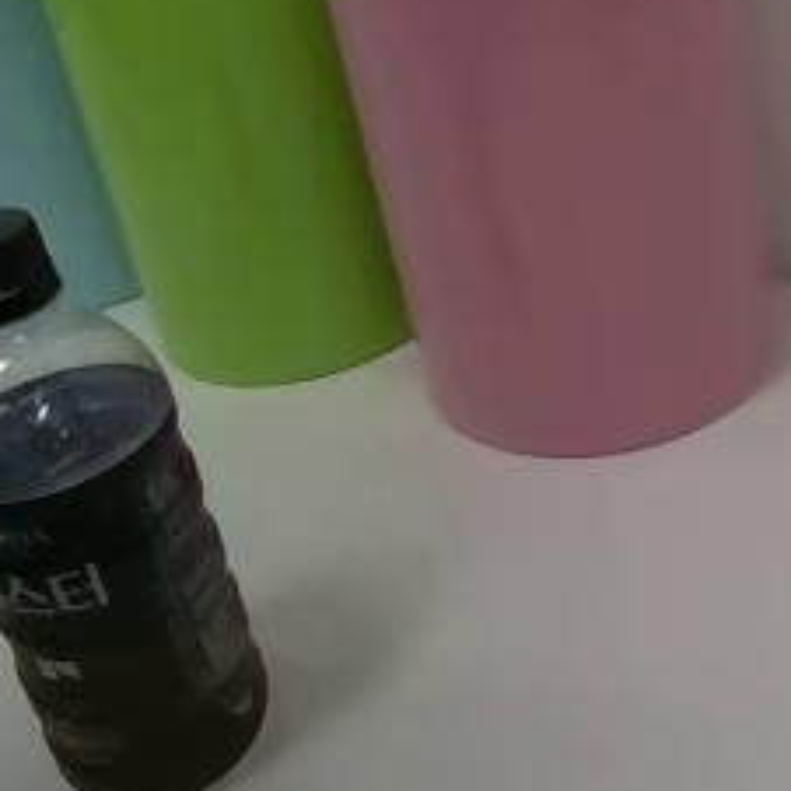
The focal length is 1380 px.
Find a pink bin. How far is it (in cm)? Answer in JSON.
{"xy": [547, 78], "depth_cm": 46.9}
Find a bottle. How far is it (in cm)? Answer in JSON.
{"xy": [82, 505], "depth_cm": 36.8}
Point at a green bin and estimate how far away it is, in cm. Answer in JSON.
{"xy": [197, 47], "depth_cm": 56.0}
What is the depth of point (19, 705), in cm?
47.1
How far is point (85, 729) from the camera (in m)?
0.401
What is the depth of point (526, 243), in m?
0.501
